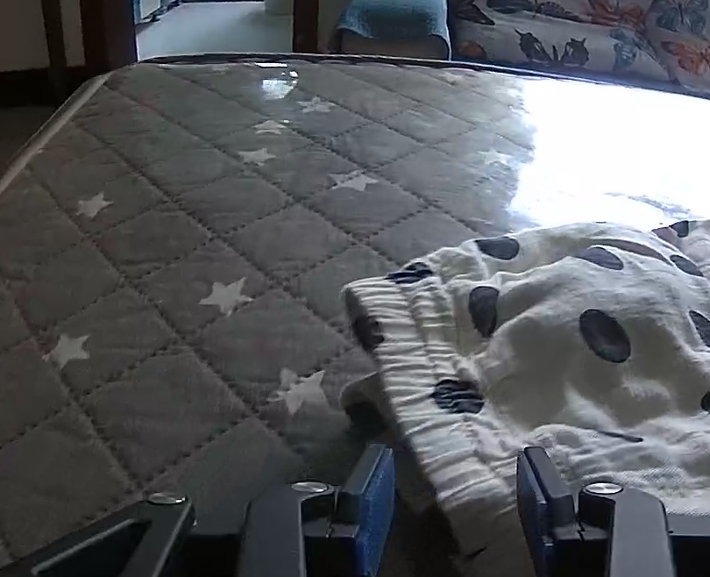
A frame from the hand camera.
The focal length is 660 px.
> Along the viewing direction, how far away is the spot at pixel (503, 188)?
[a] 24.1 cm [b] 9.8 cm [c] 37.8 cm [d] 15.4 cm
c
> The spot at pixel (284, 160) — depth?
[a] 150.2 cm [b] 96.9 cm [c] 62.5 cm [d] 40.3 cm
d
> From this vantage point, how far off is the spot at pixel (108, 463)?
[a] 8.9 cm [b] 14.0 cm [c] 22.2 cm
c
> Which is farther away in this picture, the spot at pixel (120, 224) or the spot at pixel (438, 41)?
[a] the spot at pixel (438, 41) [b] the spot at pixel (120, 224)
a
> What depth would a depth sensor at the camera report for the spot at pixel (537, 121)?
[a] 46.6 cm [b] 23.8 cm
a
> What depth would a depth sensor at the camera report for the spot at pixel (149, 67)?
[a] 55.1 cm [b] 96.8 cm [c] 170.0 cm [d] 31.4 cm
a
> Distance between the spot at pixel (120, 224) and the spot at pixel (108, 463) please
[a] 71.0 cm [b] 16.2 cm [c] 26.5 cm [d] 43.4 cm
b
